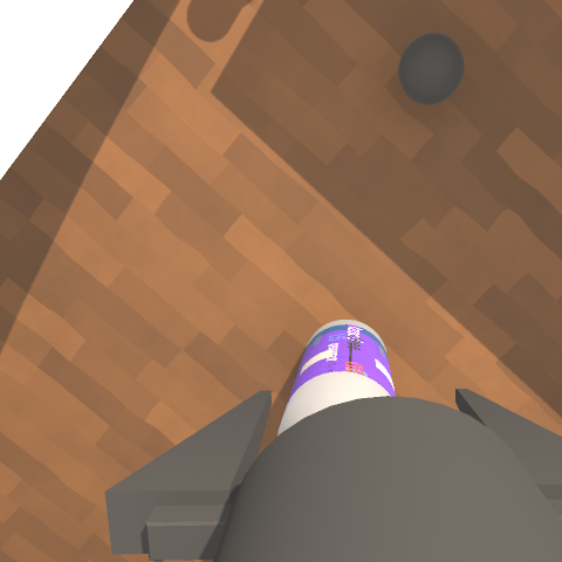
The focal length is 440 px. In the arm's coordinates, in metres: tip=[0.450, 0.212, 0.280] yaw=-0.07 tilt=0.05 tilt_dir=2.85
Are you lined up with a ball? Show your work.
Ball: at (431, 68)
Where the gripper would land: (359, 294)
Offset right in the image ≈ 0.044 m
Offset up in the image ≈ 0.150 m
Image right, in the arm's axes = (cos(yaw), sin(yaw)) = (cos(-0.07), sin(-0.07)) = (0.998, -0.070)
Image up, in the arm's axes = (-sin(yaw), cos(yaw)) = (0.070, 0.998)
Move = offset right · image right + offset up · image up = 0.044 · (0.998, -0.070) + 0.150 · (0.070, 0.998) = (0.054, 0.147) m
Goal = tip + move = (0.450, 0.212) + (0.054, 0.147) = (0.504, 0.359) m
Distance to move = √(0.054² + 0.147²) = 0.157 m
Lined up (within 0.02 m)? 0.157 ≥ 0.02, so no
